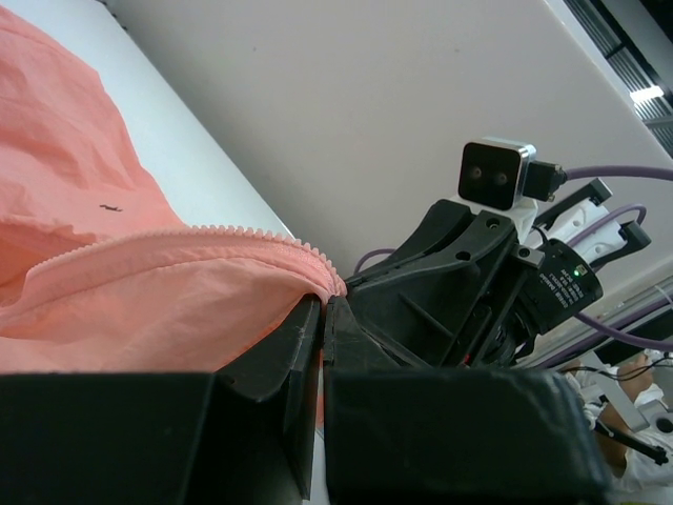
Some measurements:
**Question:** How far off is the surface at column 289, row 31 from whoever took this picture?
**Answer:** Roughly 29.0 inches.

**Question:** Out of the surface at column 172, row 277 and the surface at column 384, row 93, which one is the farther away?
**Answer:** The surface at column 384, row 93.

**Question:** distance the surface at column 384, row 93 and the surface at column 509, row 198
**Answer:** Roughly 20.6 inches.

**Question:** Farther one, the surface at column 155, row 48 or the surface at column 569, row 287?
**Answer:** The surface at column 155, row 48.

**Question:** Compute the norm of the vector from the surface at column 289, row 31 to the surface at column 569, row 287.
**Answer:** Roughly 26.4 inches.

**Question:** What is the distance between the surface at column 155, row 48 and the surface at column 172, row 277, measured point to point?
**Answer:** Roughly 33.4 inches.

